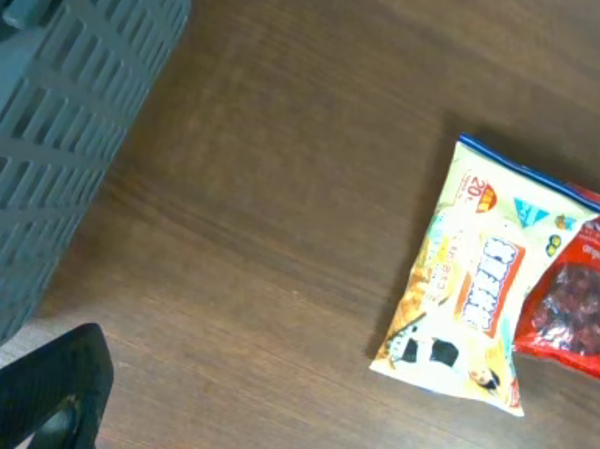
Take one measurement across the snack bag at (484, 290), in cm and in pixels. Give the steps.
Physical span ~ 20.5 cm
Endpoints: (445, 394), (531, 170)
Apparent span = sqrt((531 - 445)**2 + (394 - 170)**2) = 240 px
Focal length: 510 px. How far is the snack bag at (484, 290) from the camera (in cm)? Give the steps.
Distance from the camera = focal length * physical span / apparent span = 510 * 20.5 / 240 = 43.6 cm
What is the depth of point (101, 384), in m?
0.093
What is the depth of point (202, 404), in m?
0.430
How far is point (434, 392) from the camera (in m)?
0.457
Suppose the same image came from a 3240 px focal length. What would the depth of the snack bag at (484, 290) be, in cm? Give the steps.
Distance from the camera = focal length * physical span / apparent span = 3240 * 20.5 / 240 = 276.8 cm
